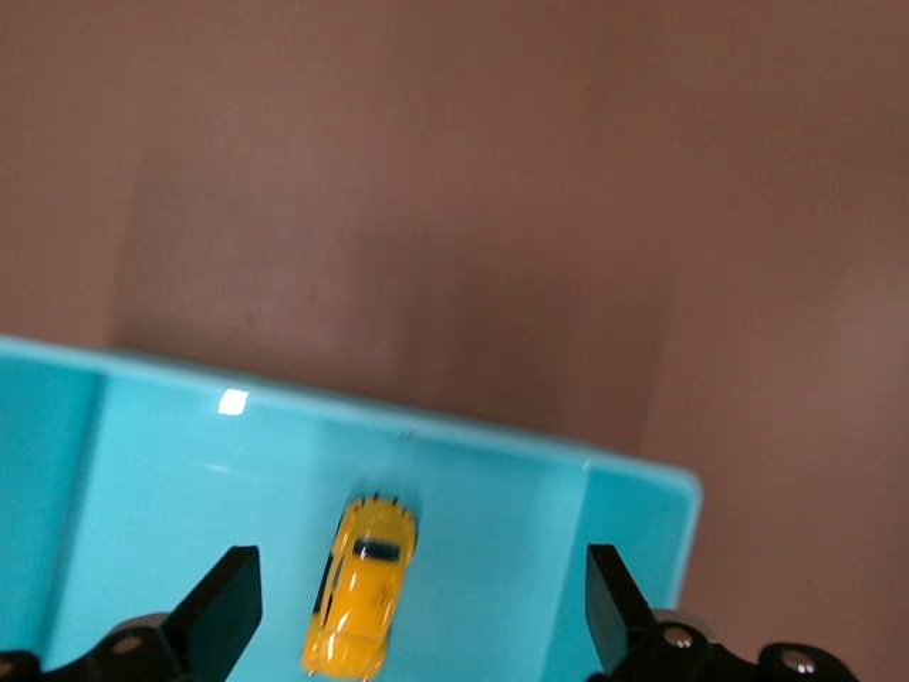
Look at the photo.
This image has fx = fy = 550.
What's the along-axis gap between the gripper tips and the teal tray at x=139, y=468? approximately 13.6 cm
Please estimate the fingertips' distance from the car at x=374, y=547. approximately 14.4 cm
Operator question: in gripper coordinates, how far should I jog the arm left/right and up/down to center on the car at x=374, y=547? 3.6 cm to the left; 5.7 cm down
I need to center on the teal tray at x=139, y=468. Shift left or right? left
